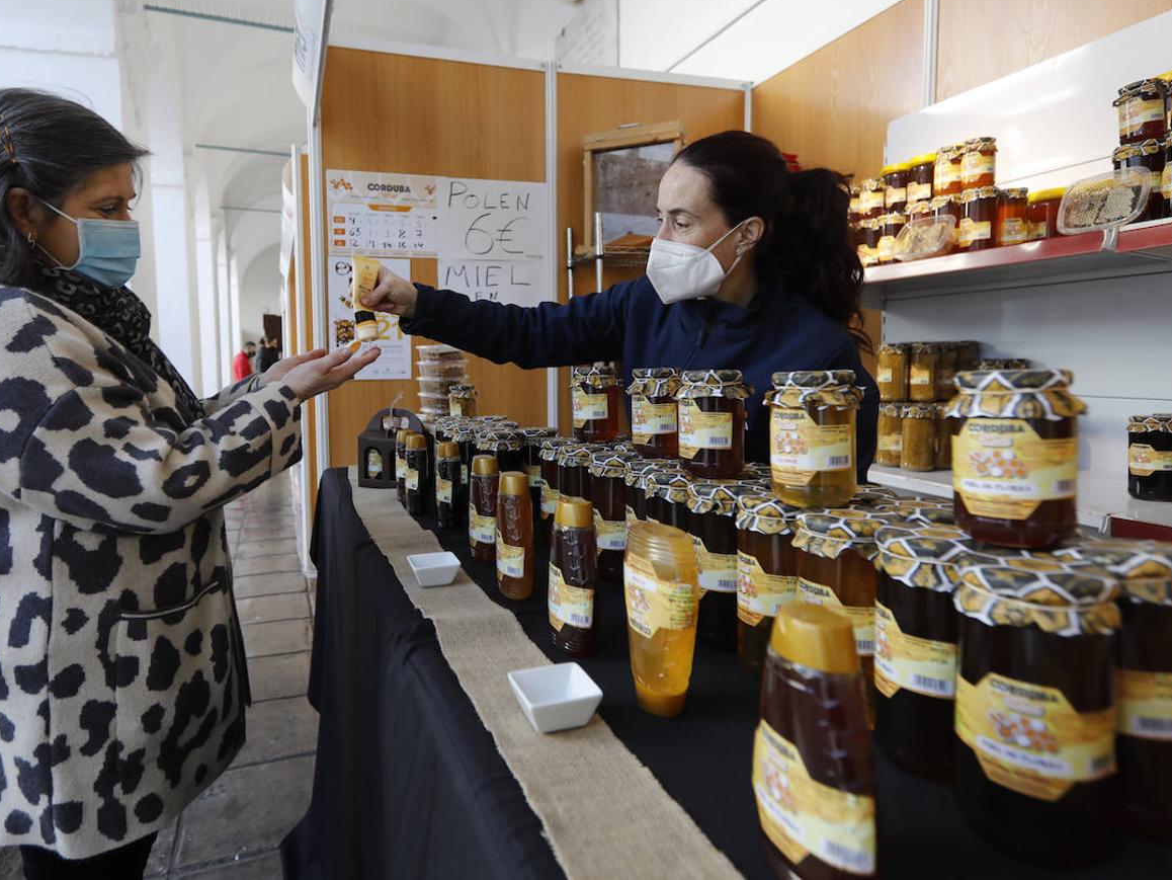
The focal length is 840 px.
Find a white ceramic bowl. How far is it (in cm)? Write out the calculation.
Location: (555, 696)
Edges: (509, 685), (601, 701)
Span in the image = sqrt((601 - 509)**2 + (701 - 685)**2) = 93 px
Physical span ~ 8.6 cm
Distance from the camera = focal length * physical span / span in the image = 840 * 8.6 / 93 = 77.7 cm
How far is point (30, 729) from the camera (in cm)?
92.3
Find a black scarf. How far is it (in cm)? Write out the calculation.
Location: (117, 325)
Edges: (34, 262), (202, 404)
Span in the image = sqrt((202 - 34)**2 + (404 - 262)**2) = 220 px
Physical span ~ 27.9 cm
Distance from the camera = focal length * physical span / span in the image = 840 * 27.9 / 220 = 106.5 cm
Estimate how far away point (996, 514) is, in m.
0.628
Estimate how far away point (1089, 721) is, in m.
0.562
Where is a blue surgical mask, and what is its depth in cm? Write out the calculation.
Location: (102, 249)
Edges: (43, 204), (134, 265)
Span in the image = sqrt((134 - 43)**2 + (265 - 204)**2) = 110 px
Physical span ~ 13.4 cm
Distance from the camera = focal length * physical span / span in the image = 840 * 13.4 / 110 = 102.3 cm
